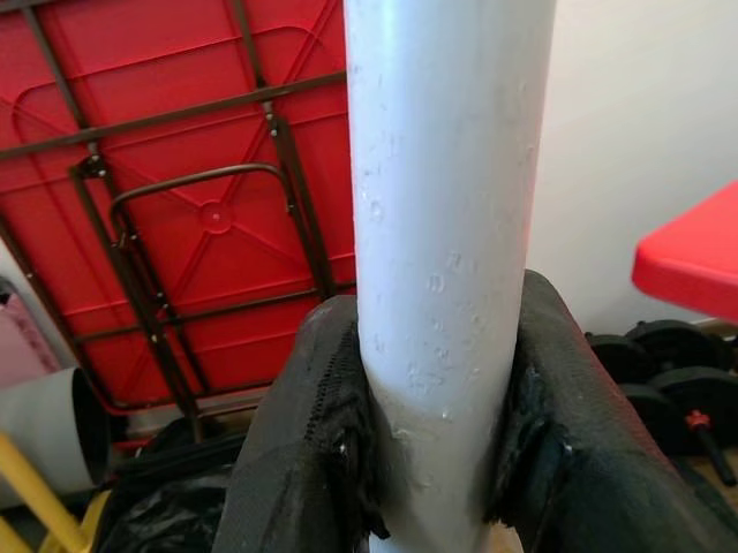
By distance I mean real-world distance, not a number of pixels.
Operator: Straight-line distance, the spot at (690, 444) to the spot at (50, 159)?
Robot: Around 1.287 meters.
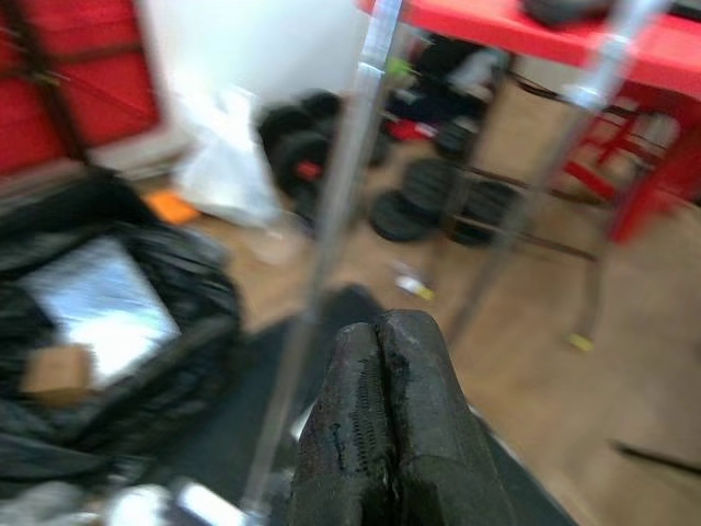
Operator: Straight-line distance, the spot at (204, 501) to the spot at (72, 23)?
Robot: Around 0.918 meters.
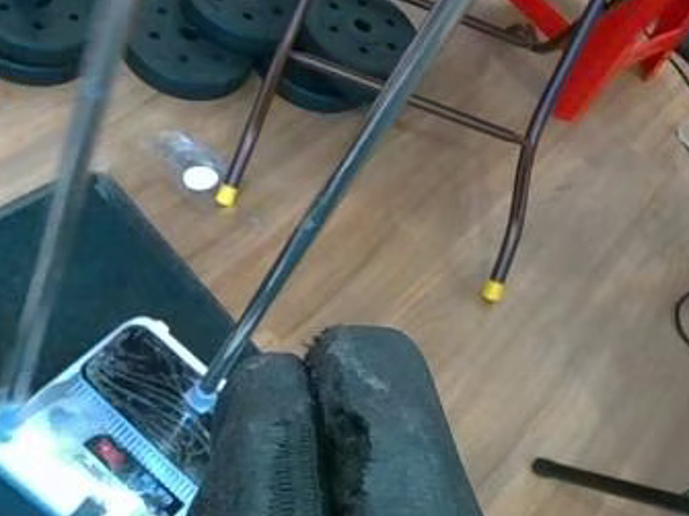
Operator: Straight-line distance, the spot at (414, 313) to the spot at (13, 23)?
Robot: Around 0.646 meters.
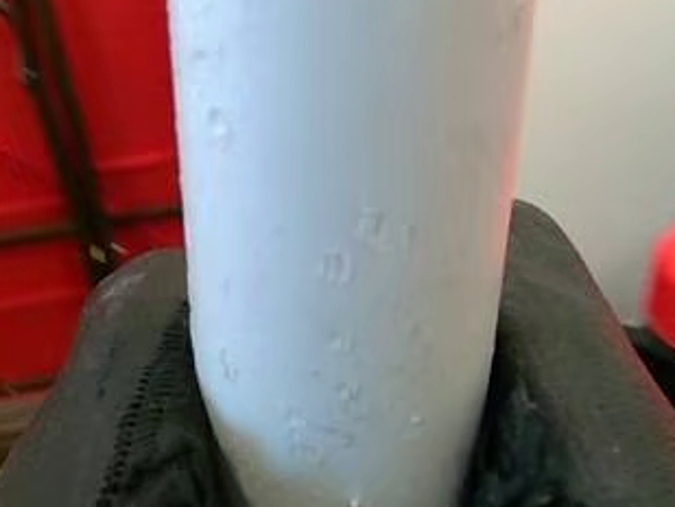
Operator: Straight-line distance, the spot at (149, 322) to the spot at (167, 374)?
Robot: Around 0.006 meters.
